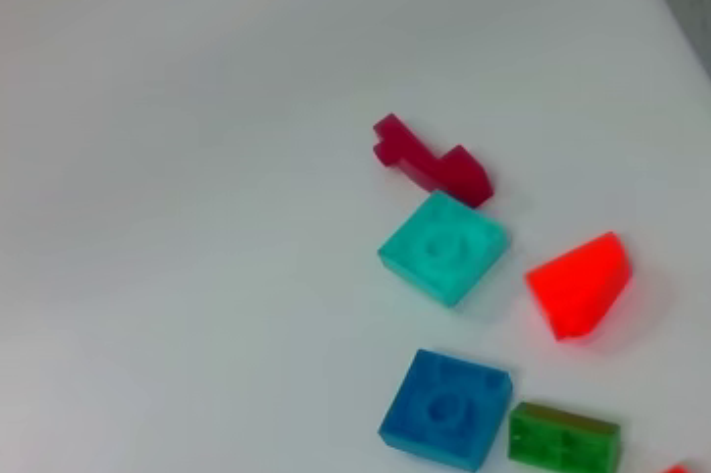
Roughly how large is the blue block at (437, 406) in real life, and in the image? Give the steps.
True span ≈ 3.4 cm
Endpoints: (398, 394), (500, 425)
Span in the image = √((500 − 398)² + (425 − 394)²) = 107 px
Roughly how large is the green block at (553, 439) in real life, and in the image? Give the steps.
True span ≈ 3.4 cm
Endpoints: (509, 429), (619, 456)
Span in the image = √((619 − 509)² + (456 − 429)²) = 113 px
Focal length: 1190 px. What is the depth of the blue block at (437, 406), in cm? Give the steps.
Distance from the camera = focal length × true span / span in the image = 1190 × 3.4 / 107 = 37.8 cm
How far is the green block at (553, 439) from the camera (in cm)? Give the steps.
Distance from the camera = focal length × true span / span in the image = 1190 × 3.4 / 113 = 35.8 cm
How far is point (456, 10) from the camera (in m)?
0.472
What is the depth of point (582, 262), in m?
0.372
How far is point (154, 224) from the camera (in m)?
0.453
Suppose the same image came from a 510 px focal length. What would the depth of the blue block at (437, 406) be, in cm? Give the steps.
Distance from the camera = focal length × true span / span in the image = 510 × 3.4 / 107 = 16.2 cm
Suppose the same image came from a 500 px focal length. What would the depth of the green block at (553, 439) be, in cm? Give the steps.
Distance from the camera = focal length × true span / span in the image = 500 × 3.4 / 113 = 15.0 cm
